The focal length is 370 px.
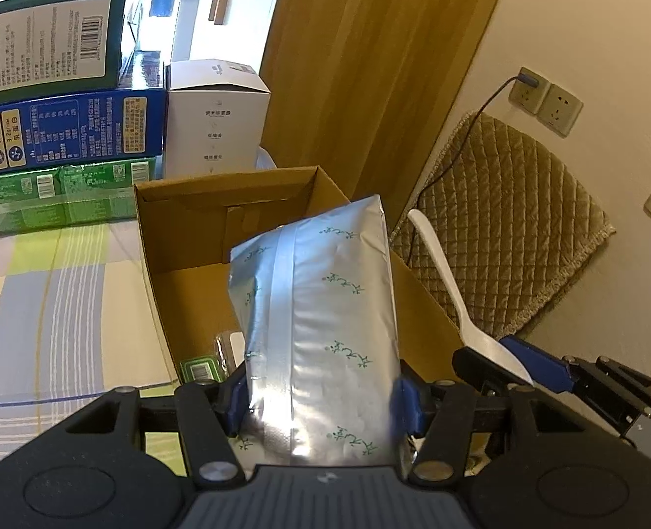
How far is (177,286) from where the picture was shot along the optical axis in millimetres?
402

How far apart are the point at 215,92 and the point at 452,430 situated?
0.446 metres

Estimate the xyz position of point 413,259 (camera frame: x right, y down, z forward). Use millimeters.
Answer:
(219, -14, 902)

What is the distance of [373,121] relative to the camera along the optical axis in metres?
0.775

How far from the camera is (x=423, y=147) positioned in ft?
2.951

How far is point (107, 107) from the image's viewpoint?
0.340 meters

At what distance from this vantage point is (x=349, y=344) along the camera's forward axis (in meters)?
0.123

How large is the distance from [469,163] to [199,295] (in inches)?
24.88

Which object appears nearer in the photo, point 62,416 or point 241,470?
point 241,470

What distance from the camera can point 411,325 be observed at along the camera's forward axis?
0.334 m

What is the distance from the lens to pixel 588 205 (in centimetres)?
52.8

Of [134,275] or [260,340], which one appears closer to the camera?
[260,340]

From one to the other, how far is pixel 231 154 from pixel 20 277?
32.8 centimetres

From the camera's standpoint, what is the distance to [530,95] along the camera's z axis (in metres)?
0.635

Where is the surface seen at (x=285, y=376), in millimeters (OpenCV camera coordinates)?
(-13, 36, 114)

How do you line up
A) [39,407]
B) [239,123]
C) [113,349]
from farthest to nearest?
1. [239,123]
2. [113,349]
3. [39,407]

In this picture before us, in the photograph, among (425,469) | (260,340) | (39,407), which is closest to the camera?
(425,469)

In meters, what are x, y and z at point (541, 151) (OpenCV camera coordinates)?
(0.422, -0.224, 0.607)

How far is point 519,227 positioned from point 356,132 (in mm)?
401

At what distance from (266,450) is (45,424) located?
29.6 cm

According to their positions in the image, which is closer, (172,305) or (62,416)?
(62,416)

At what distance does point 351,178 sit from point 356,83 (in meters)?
0.250

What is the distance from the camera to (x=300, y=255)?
0.149 meters
